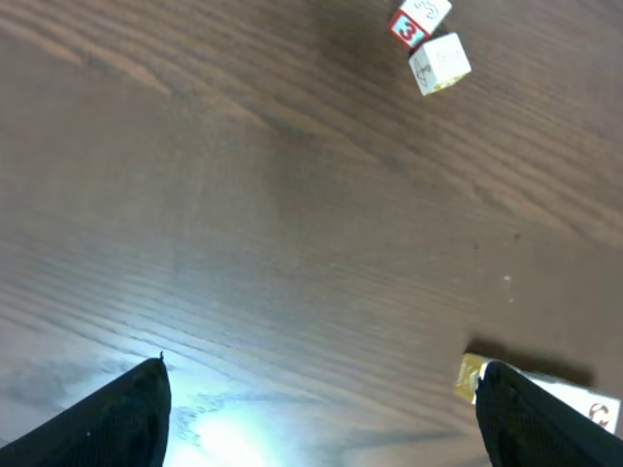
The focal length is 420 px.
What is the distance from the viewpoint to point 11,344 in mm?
279

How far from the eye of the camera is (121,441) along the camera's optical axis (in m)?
0.076

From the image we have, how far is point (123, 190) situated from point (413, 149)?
0.703 ft

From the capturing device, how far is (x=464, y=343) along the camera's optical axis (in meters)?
0.329

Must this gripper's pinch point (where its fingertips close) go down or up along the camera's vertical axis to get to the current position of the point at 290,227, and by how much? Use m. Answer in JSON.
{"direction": "up", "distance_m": 0.038}

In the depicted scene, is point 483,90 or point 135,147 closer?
point 135,147

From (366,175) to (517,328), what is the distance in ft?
0.576

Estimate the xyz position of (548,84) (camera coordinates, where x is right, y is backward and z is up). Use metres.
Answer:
(0.200, -0.348, 0.126)

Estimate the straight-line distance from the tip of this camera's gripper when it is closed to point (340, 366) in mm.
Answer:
228

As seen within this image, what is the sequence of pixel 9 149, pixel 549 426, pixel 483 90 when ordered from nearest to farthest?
pixel 549 426, pixel 9 149, pixel 483 90

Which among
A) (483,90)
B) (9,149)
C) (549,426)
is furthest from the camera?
(483,90)

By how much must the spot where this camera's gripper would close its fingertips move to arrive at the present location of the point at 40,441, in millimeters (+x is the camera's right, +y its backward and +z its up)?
(-41, 35, 4)

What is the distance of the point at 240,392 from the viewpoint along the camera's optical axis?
0.986 feet

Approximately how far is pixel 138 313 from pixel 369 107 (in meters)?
0.225

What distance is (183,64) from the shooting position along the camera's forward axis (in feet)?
0.992

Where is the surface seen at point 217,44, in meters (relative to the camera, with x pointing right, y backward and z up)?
(-0.068, -0.307, 0.137)

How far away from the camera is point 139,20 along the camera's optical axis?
0.980ft

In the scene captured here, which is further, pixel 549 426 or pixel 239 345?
pixel 239 345

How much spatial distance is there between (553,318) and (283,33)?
12.38 inches

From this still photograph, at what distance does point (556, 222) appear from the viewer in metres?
0.345

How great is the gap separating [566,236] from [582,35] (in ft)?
0.576

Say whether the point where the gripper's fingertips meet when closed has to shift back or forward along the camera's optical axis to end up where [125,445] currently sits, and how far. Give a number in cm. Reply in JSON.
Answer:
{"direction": "back", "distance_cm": 1.7}

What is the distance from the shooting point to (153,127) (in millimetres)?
298

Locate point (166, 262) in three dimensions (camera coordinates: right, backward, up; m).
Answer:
(-0.100, -0.296, -0.020)

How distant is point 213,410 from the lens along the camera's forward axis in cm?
29.7

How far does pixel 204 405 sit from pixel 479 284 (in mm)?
227

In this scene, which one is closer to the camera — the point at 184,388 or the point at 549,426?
the point at 549,426
